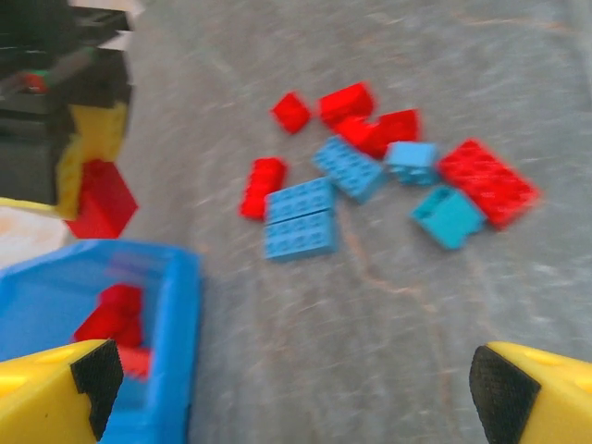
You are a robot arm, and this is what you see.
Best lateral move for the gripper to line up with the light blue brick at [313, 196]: right.
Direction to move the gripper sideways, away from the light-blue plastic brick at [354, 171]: left.
